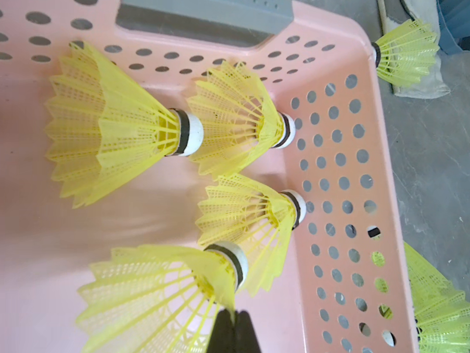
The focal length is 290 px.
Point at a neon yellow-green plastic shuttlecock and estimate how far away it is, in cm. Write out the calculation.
Location: (252, 217)
Edge pixels: (202, 214), (287, 249)
Size in pixels = √((287 − 202)² + (249 − 214)²) = 92 px
True size ≈ 5.8 cm
Distance = focal length × true size / size in pixels = 290 × 5.8 / 92 = 18.3 cm
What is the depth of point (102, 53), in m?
0.14
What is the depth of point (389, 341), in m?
0.18
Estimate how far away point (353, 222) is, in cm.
18.7
